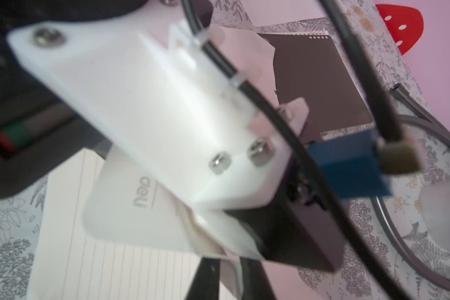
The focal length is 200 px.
Question: Please find the distance between the dark brown notebook and the gripper's fingertips. Answer in cm.
Answer: roughly 36.8 cm

Question: tool tip to the lined page, distance please
Answer in cm.
Answer: roughly 18.4 cm

